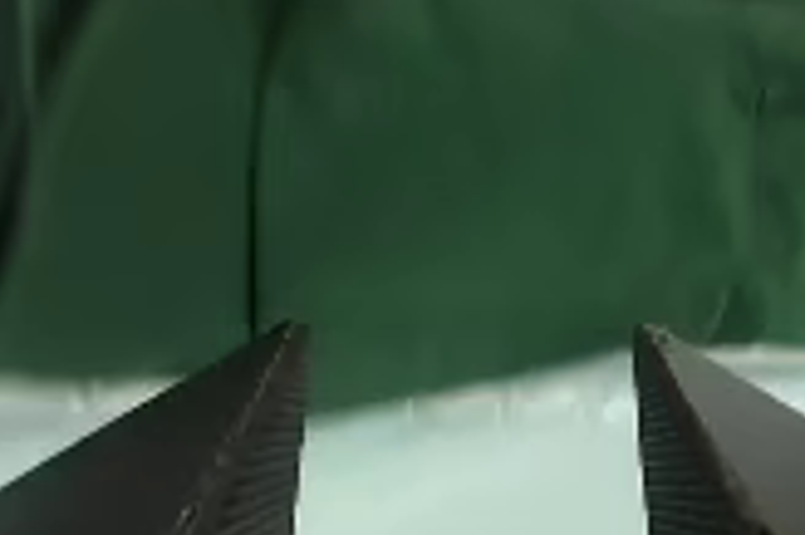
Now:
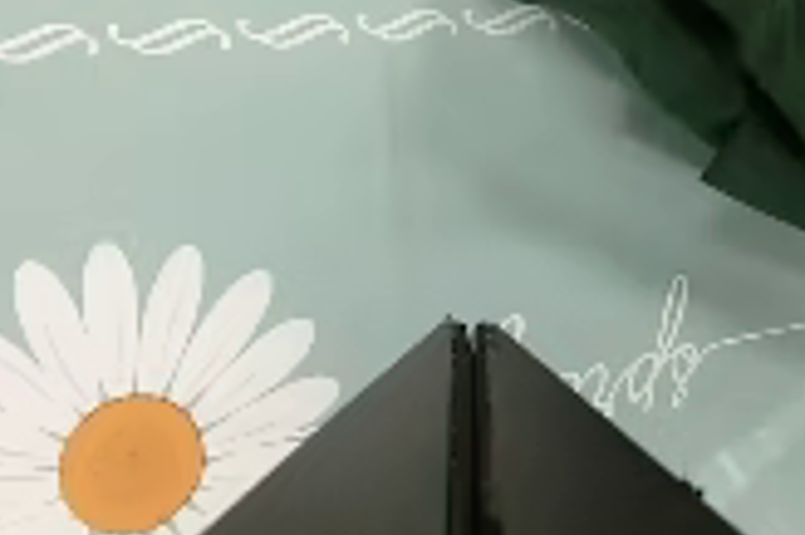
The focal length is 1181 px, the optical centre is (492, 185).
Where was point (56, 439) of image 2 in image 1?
out of view
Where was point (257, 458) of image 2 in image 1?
out of view
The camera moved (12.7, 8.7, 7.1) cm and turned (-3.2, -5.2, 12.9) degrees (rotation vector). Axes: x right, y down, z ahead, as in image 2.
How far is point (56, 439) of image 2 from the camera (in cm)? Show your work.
Same point in image 1: out of view, so can't triangulate
Depth by eye ≈ 30.9 cm
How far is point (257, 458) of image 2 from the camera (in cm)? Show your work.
Same point in image 1: out of view, so can't triangulate
Depth by eye ≈ 33.5 cm
